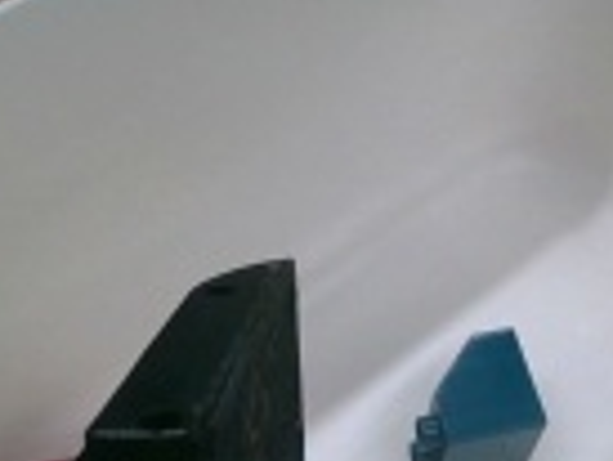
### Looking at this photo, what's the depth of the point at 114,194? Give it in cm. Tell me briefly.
Estimated at 23.5 cm.

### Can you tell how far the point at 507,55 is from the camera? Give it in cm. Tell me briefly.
30.9 cm from the camera.

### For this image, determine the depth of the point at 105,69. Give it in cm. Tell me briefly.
I'd estimate 20.9 cm.

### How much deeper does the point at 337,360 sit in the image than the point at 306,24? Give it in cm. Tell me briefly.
The point at 337,360 is 5.7 cm farther back.

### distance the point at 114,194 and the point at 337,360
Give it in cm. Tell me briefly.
Estimated: 9.8 cm.

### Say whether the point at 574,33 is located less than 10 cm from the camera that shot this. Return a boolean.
False

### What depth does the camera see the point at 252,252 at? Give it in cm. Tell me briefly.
Maybe 29.2 cm.

